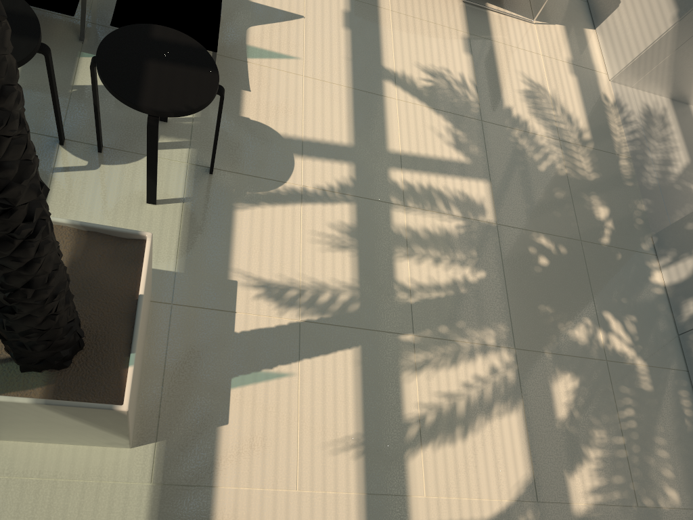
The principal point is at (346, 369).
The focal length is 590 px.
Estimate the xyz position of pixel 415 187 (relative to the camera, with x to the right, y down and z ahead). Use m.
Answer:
(0.55, -1.46, 4.72)

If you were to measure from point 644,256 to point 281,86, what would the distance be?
3.45 metres

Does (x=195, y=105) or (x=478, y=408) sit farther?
(x=478, y=408)

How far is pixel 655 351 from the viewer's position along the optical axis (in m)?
4.83

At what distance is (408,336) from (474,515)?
128 cm

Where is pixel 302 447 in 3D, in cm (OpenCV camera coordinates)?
(-27, 47, 359)

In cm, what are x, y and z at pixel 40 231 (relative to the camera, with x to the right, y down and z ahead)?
(-100, -45, 193)

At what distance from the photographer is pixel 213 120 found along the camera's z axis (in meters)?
4.37

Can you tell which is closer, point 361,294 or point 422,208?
point 361,294

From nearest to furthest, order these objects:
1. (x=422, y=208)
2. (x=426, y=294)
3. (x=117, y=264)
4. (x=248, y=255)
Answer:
(x=117, y=264), (x=248, y=255), (x=426, y=294), (x=422, y=208)

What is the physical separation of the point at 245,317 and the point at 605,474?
2.74m

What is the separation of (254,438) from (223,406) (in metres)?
0.27

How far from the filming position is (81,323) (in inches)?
112

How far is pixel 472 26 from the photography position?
19.1 ft

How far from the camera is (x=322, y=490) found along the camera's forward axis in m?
3.52

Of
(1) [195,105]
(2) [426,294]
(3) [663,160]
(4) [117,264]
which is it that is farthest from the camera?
(3) [663,160]

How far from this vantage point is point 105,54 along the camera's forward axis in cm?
333

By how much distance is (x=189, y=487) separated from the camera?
330 cm

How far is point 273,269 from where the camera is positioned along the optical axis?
158 inches

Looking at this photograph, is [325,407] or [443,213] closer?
[325,407]

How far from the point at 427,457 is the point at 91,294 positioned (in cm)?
221

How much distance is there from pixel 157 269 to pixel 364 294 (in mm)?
1398

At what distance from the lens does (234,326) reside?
3767 millimetres
